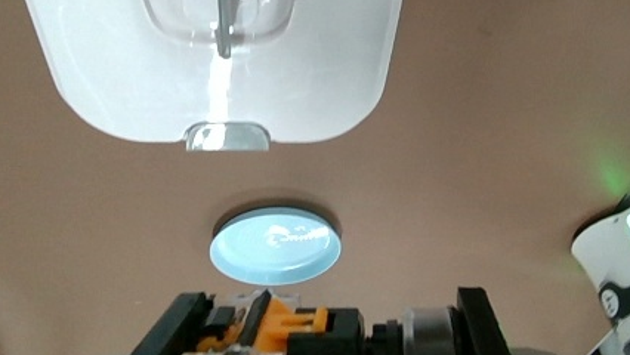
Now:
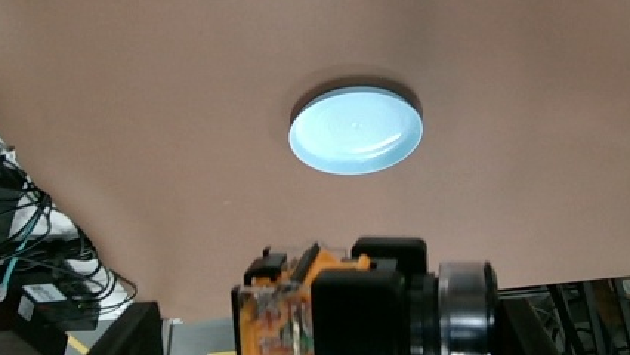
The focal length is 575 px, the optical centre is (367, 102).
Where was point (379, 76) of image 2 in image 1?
[303, 199]
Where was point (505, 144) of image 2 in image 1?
[417, 264]
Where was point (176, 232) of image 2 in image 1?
[79, 329]
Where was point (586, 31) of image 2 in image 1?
[496, 175]
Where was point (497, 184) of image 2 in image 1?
[408, 298]
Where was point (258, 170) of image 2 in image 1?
[174, 275]
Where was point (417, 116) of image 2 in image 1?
[336, 236]
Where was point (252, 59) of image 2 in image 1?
[181, 177]
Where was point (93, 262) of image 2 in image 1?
out of view
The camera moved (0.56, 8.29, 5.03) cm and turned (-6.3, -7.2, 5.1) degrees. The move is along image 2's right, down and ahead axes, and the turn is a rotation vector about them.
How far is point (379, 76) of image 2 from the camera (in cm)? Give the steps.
Match in image 1: (303, 199)
Lens distortion: small
With the camera's turn undone = (303, 199) rotated by (6.3, 7.2, -5.1) degrees = (382, 137)
Shift in y = 137 − 76 = 61 px
Pixels from centre = 137 − 102 = 35 px
Depth = (focal length × move down − pixels from centre × move ahead) / shift = (575 × 8.29 − 35 × 5.03) / 61 = (4766.75 − 176.05) / 61 = 4590.7 / 61 = 75.3 cm
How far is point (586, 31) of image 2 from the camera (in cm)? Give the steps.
Match in image 1: (496, 175)
Lens distortion: small
With the camera's turn undone = (496, 175) rotated by (6.3, 7.2, -5.1) degrees = (577, 98)
Shift in y = 98 − 31 = 67 px
Pixels from centre = 98 − 102 = -4 px
Depth = (focal length × move down − pixels from centre × move ahead) / shift = (575 × 8.29 − (-4) × 5.03) / 67 = (4766.75 − (-20.12)) / 67 = 4786.87 / 67 = 71.4 cm
